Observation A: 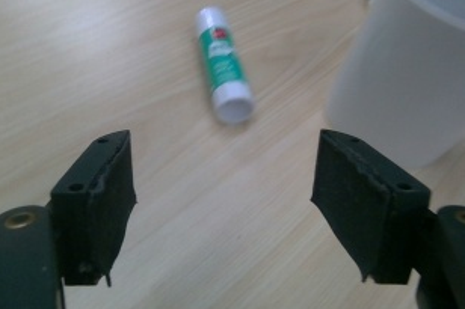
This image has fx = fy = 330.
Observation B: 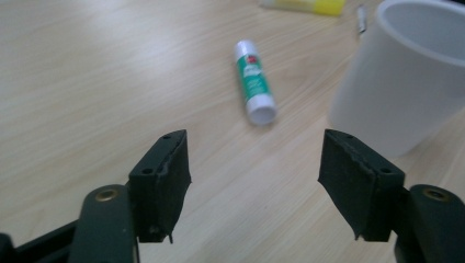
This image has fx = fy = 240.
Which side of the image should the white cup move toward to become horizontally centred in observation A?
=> left
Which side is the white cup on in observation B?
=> right
